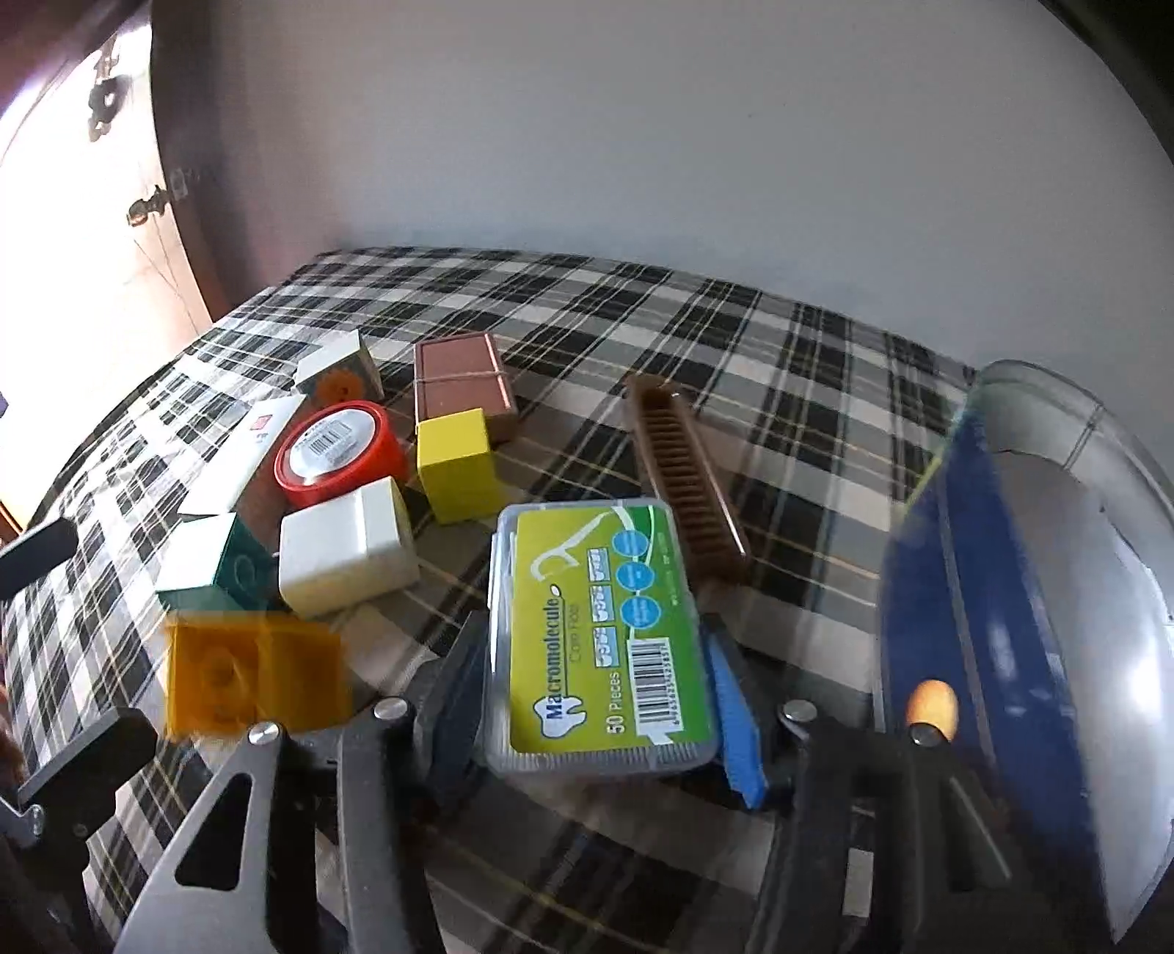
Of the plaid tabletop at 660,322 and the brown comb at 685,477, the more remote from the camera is the plaid tabletop.
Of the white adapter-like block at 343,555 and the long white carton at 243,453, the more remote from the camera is the long white carton.
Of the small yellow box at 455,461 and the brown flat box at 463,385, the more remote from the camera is the brown flat box.
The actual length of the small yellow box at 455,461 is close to 1.5 inches.
